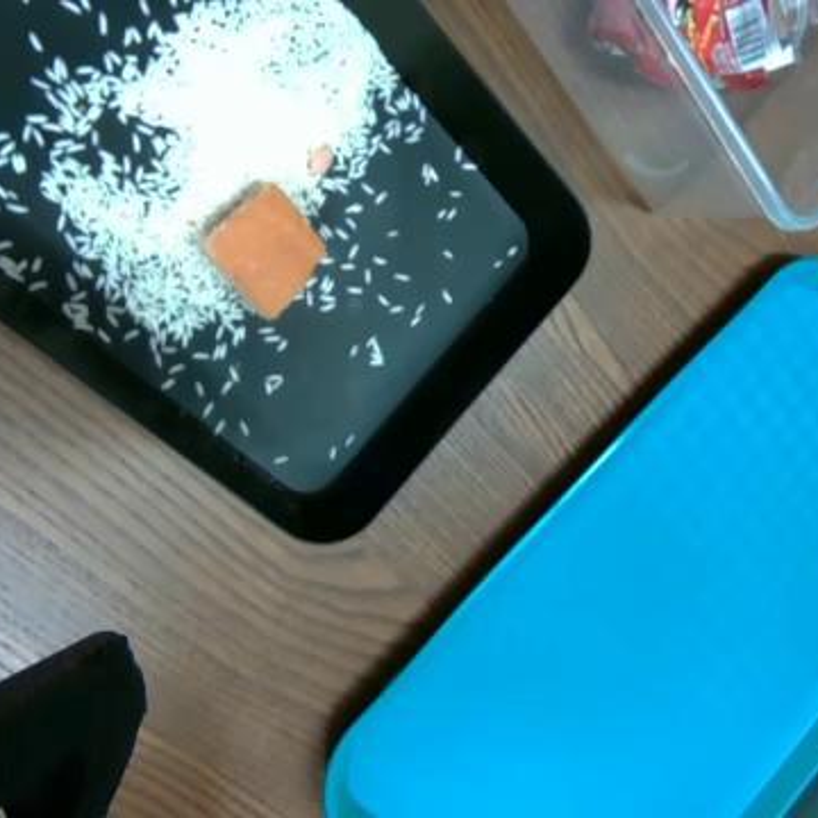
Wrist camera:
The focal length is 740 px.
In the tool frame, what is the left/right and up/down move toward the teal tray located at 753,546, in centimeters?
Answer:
Right by 16.1 centimeters, down by 20.2 centimeters.
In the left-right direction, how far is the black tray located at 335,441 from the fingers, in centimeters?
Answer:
Left by 7.0 centimeters.
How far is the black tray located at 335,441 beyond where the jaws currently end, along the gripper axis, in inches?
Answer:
8.8 inches.
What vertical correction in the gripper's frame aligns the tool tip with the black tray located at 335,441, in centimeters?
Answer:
Down by 8.7 centimeters.
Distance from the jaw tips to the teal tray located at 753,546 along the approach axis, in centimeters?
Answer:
30.0 centimeters.
